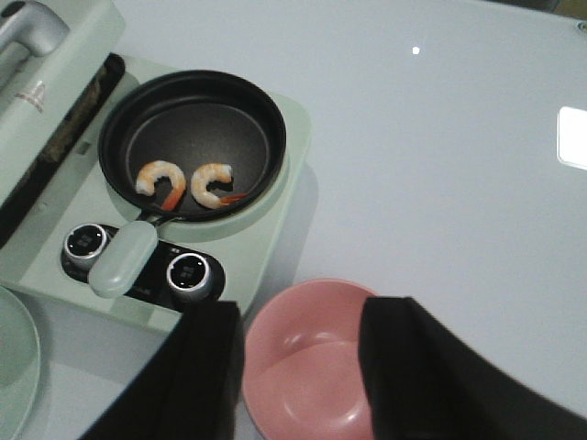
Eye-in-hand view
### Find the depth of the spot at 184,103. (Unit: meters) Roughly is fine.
0.46 m

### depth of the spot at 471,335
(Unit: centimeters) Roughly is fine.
40 cm

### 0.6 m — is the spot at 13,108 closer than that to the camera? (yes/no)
yes

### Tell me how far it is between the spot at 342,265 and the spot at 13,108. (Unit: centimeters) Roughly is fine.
30 cm

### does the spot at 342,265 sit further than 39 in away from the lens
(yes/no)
no

